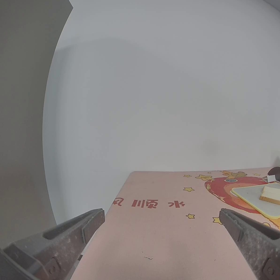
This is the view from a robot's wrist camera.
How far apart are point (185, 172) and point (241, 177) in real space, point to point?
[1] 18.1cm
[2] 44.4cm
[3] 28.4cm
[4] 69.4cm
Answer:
[3]
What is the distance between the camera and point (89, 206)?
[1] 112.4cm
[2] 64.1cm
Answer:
[2]
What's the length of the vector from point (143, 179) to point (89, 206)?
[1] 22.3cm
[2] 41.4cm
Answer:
[2]
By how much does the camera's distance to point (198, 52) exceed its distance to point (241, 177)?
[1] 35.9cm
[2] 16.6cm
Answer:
[2]
